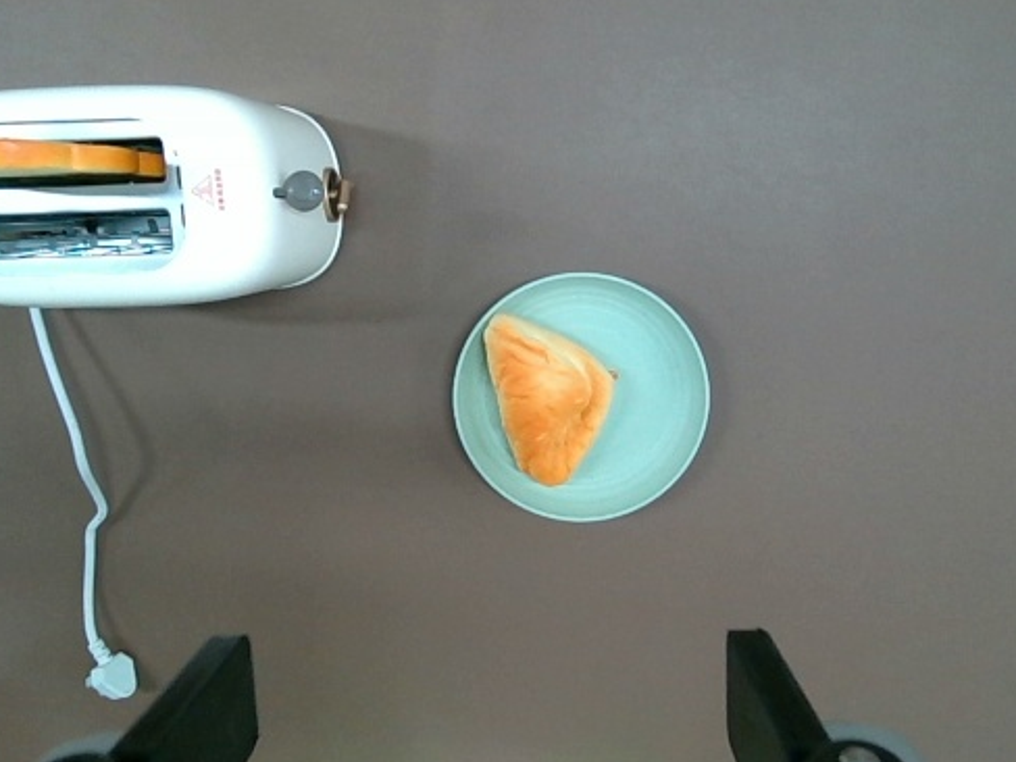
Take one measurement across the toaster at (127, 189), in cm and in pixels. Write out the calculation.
Real span ≈ 12.9 cm
Endpoints: (127, 86), (127, 305)
Span in the image = 305 − 86 = 219 px
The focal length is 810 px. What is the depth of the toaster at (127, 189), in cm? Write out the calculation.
Distance from the camera = focal length × real span ÷ span in the image = 810 × 12.9 ÷ 219 = 47.7 cm
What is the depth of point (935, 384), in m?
0.636
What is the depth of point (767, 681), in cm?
11.3
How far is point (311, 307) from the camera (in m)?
0.643
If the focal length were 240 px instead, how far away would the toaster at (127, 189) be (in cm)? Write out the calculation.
Distance from the camera = focal length × real span ÷ span in the image = 240 × 12.9 ÷ 219 = 14.1 cm
